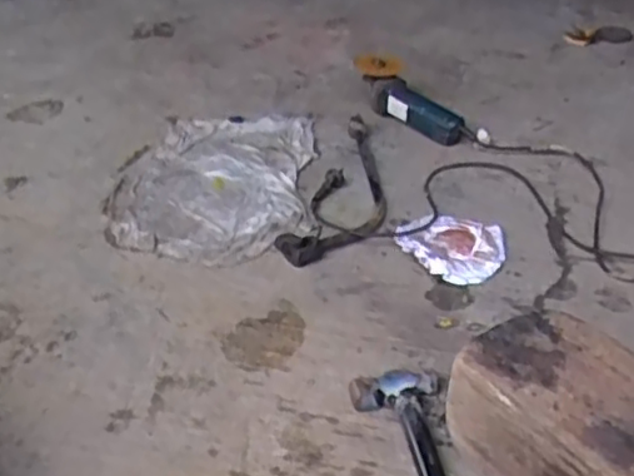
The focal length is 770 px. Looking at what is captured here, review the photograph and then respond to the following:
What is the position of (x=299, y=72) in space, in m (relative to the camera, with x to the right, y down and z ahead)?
(-0.042, -0.402, 1.880)

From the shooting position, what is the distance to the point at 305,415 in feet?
3.044

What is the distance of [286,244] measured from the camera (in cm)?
119.5

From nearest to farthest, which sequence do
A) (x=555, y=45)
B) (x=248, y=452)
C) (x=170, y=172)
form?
(x=248, y=452), (x=170, y=172), (x=555, y=45)

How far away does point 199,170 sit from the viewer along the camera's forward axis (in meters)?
1.461

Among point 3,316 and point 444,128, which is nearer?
point 3,316

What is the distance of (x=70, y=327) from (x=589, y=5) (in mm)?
1913

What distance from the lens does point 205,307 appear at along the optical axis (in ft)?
3.651

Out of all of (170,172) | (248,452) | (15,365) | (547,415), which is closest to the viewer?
(547,415)

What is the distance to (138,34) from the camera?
7.121ft

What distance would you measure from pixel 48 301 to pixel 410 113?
794 millimetres

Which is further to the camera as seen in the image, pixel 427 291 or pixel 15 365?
pixel 427 291

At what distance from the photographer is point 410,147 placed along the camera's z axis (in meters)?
1.526

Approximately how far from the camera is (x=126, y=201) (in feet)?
4.535

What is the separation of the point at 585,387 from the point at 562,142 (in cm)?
93.3

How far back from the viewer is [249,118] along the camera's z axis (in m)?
1.674

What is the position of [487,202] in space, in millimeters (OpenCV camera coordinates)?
(304, -64, 1363)

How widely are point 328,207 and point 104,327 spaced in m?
0.443

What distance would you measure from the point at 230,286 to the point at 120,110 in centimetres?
69.9

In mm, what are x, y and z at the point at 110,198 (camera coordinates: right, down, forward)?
(-368, -70, 1390)

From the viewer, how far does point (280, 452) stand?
2.882ft

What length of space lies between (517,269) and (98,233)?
2.250 feet

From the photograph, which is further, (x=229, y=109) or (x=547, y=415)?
(x=229, y=109)
